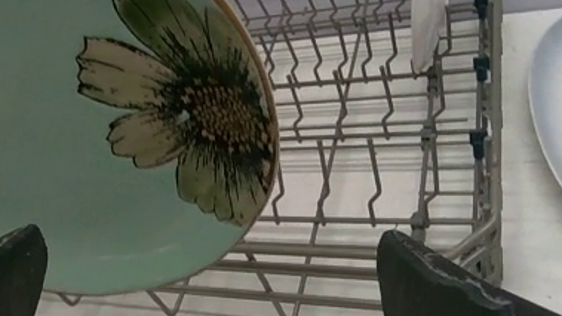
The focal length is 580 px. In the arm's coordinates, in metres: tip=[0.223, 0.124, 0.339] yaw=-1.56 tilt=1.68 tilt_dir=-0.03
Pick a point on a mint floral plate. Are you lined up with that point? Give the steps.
Mint floral plate: pixel (70, 83)
Where the gripper would land if it went straight down: below the picture
Gap right in the picture ≈ -0.050 m
Gap up in the picture ≈ 0.075 m
Picture right, in the arm's axes = (cos(yaw), sin(yaw)) = (cos(-1.56), sin(-1.56)) = (0.011, -1.000)
Picture up, in the arm's axes = (-sin(yaw), cos(yaw)) = (1.000, 0.011)
Move = gap right · picture right + gap up · picture up = -0.050 · (0.011, -1.000) + 0.075 · (1.000, 0.011) = (0.074, 0.051) m
New position = tip + move = (0.223, 0.124) + (0.074, 0.051) = (0.297, 0.175) m
Distance to move = √(0.074² + 0.051²) = 0.090 m
Lined up (within 0.02 m)? 0.090 ≥ 0.02, so no
